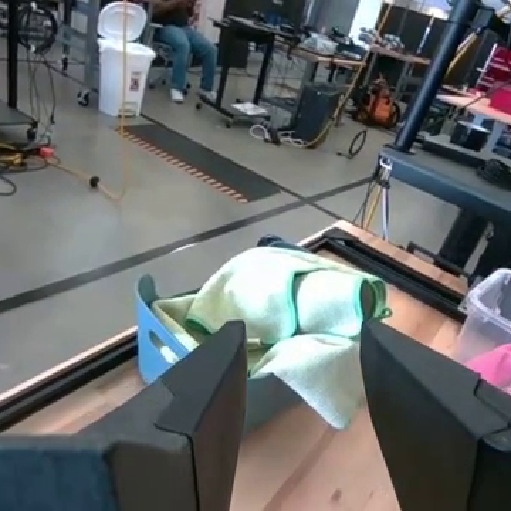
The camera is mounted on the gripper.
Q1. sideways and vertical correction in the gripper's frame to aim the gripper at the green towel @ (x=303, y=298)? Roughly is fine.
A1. right by 3 cm; down by 15 cm

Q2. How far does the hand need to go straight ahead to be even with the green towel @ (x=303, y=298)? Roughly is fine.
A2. ~34 cm

